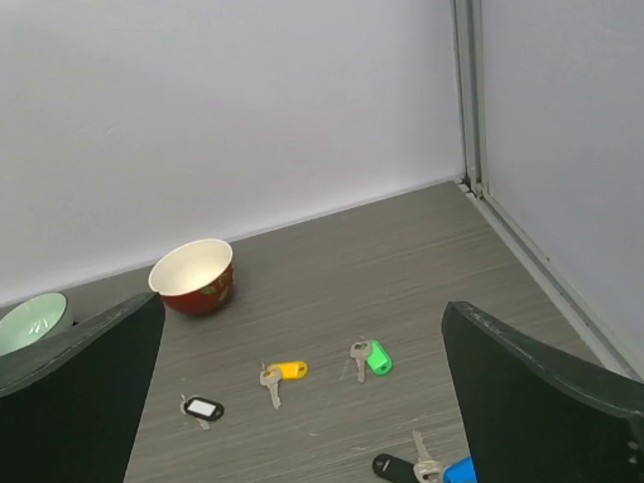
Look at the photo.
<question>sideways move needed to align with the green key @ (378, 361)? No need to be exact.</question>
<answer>7 cm to the right</answer>
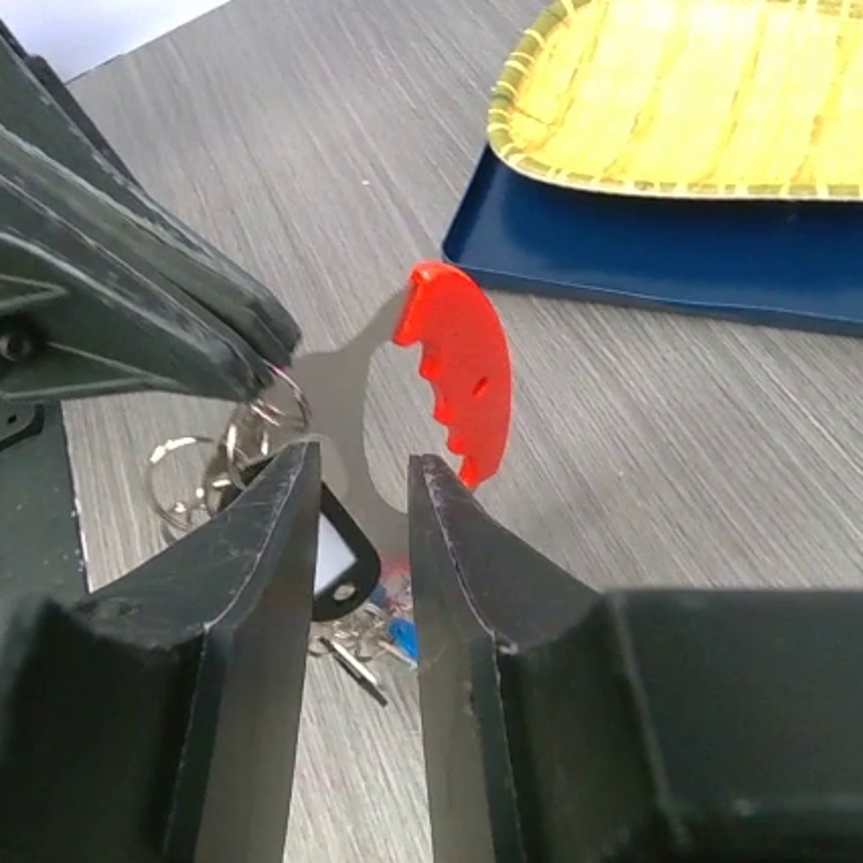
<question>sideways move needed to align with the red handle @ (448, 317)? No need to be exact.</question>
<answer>2 cm to the right</answer>
